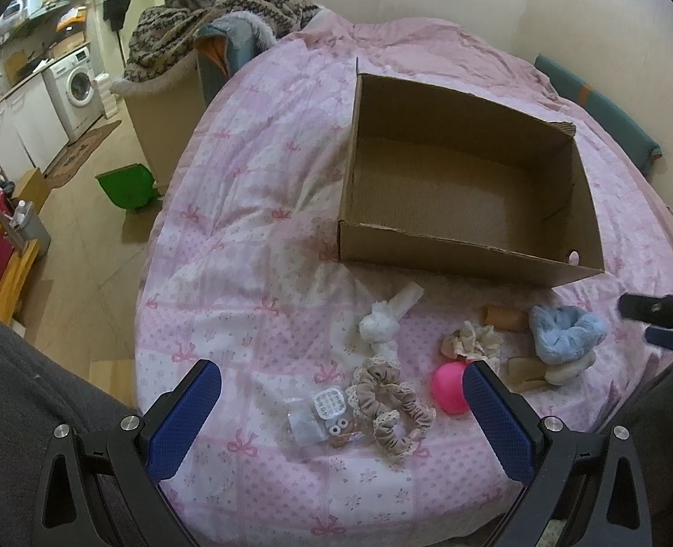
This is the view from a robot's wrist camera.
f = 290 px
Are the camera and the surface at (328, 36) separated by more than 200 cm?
No.
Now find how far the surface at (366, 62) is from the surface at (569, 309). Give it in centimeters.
90.0 cm.
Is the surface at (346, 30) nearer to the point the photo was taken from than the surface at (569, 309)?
No.
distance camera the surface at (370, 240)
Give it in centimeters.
23.3 cm.
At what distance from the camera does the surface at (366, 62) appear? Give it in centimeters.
74.2 cm.
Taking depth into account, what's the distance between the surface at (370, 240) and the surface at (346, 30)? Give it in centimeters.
143.3 cm.
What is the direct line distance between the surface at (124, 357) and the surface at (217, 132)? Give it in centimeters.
75.9 cm.
